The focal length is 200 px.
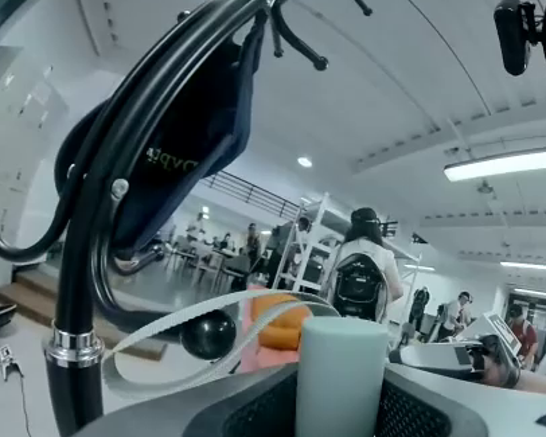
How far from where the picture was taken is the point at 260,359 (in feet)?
3.844

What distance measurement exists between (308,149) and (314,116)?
720mm

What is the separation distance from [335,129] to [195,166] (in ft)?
8.435

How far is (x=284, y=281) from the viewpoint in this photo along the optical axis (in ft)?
7.596

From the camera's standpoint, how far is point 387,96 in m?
1.600

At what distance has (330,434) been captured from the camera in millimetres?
54

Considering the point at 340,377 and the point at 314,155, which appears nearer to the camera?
the point at 340,377

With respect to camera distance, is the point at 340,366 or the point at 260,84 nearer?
the point at 340,366

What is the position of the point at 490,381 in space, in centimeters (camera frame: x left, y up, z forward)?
(-21.7, -16.4, 8.6)

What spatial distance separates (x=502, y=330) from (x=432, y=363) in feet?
0.410

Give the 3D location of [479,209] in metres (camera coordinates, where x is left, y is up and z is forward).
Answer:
(-2.938, 0.310, 2.031)

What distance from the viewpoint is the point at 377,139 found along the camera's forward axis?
2.158m

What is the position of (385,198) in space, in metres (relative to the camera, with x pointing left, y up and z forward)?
(-1.874, 0.412, 3.146)

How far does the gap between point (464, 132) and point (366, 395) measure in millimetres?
2205

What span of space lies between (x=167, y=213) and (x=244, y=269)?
3455mm

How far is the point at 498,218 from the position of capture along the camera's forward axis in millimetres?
1820

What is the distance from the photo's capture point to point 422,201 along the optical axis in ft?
8.742

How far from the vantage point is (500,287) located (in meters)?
2.338

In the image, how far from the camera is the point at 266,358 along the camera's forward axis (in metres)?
1.212

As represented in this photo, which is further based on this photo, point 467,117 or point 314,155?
point 314,155

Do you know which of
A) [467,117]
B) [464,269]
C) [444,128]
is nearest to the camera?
[467,117]

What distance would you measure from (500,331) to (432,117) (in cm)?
214.2

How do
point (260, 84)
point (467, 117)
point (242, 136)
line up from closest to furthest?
point (242, 136), point (467, 117), point (260, 84)
